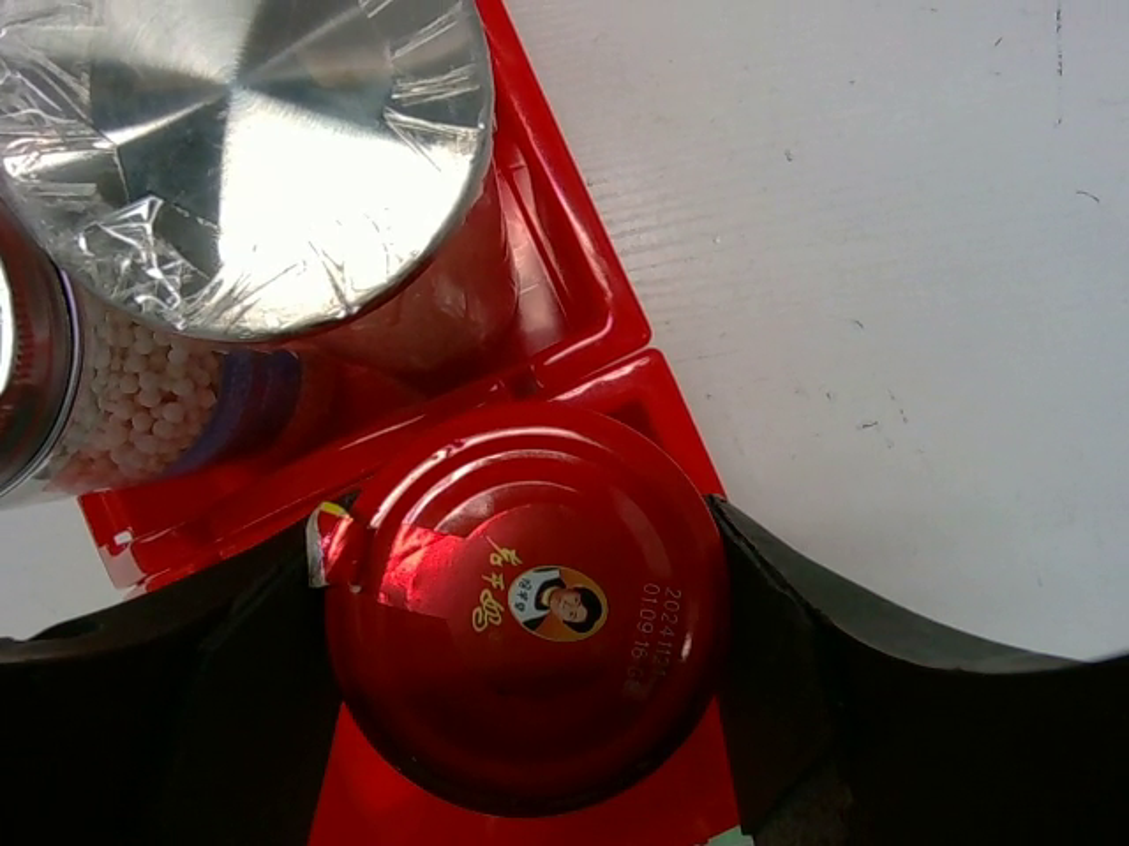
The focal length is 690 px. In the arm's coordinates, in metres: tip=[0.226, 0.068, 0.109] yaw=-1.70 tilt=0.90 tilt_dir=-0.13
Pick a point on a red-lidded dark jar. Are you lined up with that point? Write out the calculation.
Red-lidded dark jar: pixel (528, 608)
Spot straight below the gripper: (535, 510)
Gap right in the image ≈ 0.001 m
Gap up in the image ≈ -0.010 m
Image right, in the arm's axes = (cos(yaw), sin(yaw)) = (cos(-1.70), sin(-1.70)) = (-0.129, -0.992)
Image up, in the arm's axes = (-sin(yaw), cos(yaw)) = (0.992, -0.129)
Move = gap right × image right + gap up × image up = 0.001 × (-0.129, -0.992) + (-0.010) × (0.992, -0.129) = (-0.010, 0.000) m
Goal = tip + move = (0.226, 0.068) + (-0.010, 0.000) = (0.216, 0.068) m
Length of the move = √((-0.010)² + 0.000²) = 0.010 m
Lined up (within 0.02 m)? 0.010 < 0.02, so yes
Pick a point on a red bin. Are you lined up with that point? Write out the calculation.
Red bin: pixel (583, 300)
Spot straight below the gripper: (535, 510)
Gap right in the image ≈ 0.011 m
Gap up in the image ≈ 0.051 m
Image right, in the arm's axes = (cos(yaw), sin(yaw)) = (cos(-1.70), sin(-1.70)) = (-0.129, -0.992)
Image up, in the arm's axes = (-sin(yaw), cos(yaw)) = (0.992, -0.129)
Move = gap right × image right + gap up × image up = 0.011 × (-0.129, -0.992) + 0.051 × (0.992, -0.129) = (0.049, -0.017) m
Goal = tip + move = (0.226, 0.068) + (0.049, -0.017) = (0.275, 0.051) m
Length of the move = √(0.049² + (-0.017)²) = 0.052 m
Lined up (within 0.02 m)? 0.052 ≥ 0.02, so no
